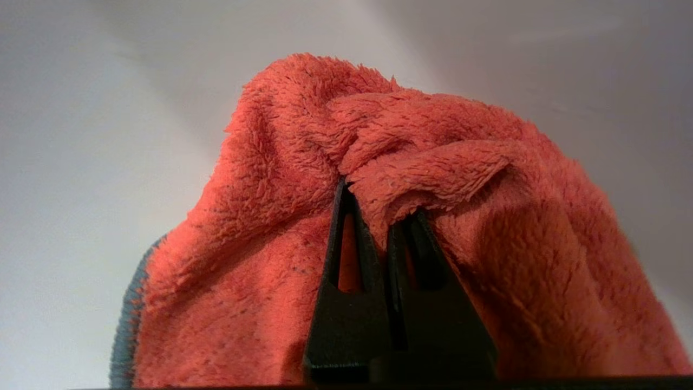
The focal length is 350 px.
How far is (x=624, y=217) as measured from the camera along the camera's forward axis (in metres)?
0.12

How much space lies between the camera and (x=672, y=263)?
0.11 metres

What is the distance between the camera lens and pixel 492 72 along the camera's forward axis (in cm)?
11.3

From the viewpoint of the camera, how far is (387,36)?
0.12m

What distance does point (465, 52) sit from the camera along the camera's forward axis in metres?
0.11
